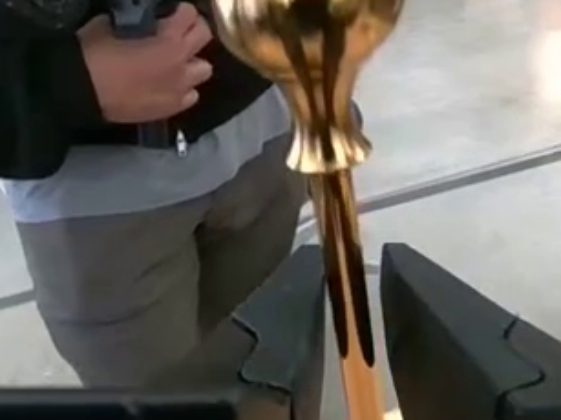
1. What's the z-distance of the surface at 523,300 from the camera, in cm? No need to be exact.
Estimated at 155 centimetres.
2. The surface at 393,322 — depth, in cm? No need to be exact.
Somewhere near 9 centimetres.
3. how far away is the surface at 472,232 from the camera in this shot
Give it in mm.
That's 1829 millimetres.
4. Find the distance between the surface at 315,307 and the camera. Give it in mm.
Its depth is about 79 millimetres.
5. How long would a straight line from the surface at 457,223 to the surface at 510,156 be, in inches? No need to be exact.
About 19 inches.
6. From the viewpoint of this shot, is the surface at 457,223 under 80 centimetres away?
No
